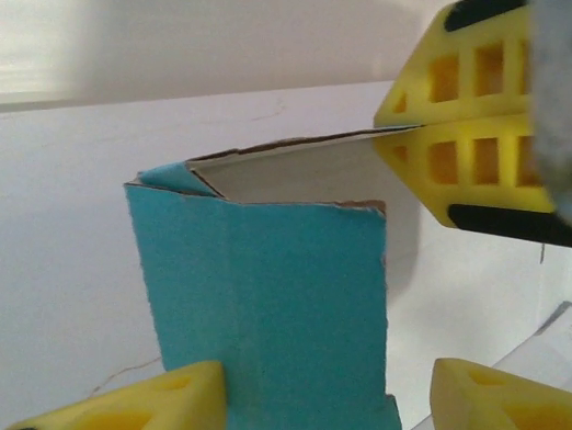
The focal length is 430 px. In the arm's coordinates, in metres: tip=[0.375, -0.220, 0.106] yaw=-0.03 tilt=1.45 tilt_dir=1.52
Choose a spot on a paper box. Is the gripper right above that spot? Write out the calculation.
Paper box: pixel (267, 320)
Going straight down, the gripper lands at: (330, 381)
Error right in the image ≈ -0.015 m
Error up in the image ≈ -0.003 m
Image right, in the arm's axes = (cos(yaw), sin(yaw)) = (cos(-0.03), sin(-0.03)) = (1.000, -0.030)
Image up, in the arm's axes = (-sin(yaw), cos(yaw)) = (0.030, 1.000)
Move = error right × image right + error up × image up = -0.015 × (1.000, -0.030) + (-0.003) × (0.030, 1.000) = (-0.015, -0.003) m
Target = tip + move = (0.375, -0.220) + (-0.015, -0.003) = (0.360, -0.223) m
Length of the move = √((-0.015)² + (-0.003)²) = 0.015 m
Lined up (within 0.02 m)? 0.015 < 0.02, so yes
